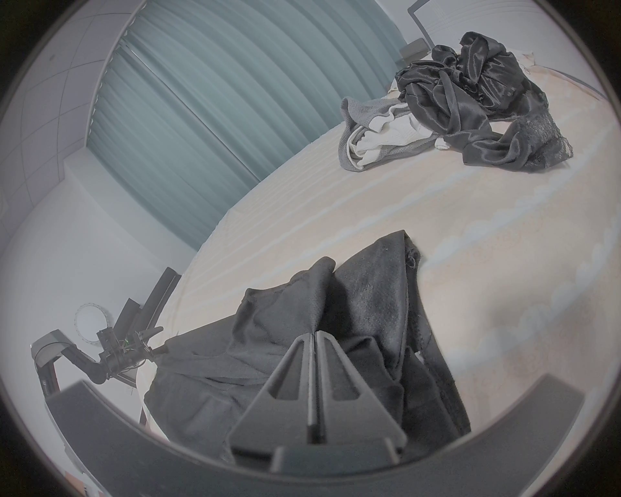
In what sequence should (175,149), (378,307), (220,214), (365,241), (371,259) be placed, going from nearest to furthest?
(378,307) < (371,259) < (365,241) < (175,149) < (220,214)

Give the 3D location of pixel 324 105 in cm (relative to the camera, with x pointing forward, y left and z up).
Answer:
(107.0, -11.1, 113.0)

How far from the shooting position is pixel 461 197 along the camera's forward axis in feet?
0.403

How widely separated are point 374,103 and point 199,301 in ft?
2.068

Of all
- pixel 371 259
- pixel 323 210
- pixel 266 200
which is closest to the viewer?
pixel 371 259

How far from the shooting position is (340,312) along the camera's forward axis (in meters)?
0.116

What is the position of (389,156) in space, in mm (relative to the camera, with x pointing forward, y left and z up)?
(230, -125, 147)

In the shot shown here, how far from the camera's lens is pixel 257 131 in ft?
3.950

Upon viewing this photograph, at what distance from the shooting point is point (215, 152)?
1269 millimetres

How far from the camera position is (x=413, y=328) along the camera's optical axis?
0.091 metres

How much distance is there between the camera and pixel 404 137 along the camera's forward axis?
19.0cm

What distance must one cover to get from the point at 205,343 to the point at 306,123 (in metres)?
1.515

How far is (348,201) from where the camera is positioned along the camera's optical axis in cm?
24.3

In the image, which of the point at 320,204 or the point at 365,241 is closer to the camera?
the point at 365,241

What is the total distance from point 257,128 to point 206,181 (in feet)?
2.407

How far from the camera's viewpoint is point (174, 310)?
571mm

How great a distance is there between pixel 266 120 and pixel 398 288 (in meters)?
1.567

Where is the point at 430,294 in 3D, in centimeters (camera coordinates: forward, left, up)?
(10.1, -8.4, -3.2)

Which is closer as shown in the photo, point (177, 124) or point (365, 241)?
point (365, 241)

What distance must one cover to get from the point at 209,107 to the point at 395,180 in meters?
1.673

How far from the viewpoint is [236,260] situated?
0.401 metres

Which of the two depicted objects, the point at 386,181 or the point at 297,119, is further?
the point at 297,119

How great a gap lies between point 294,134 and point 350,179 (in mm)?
1279
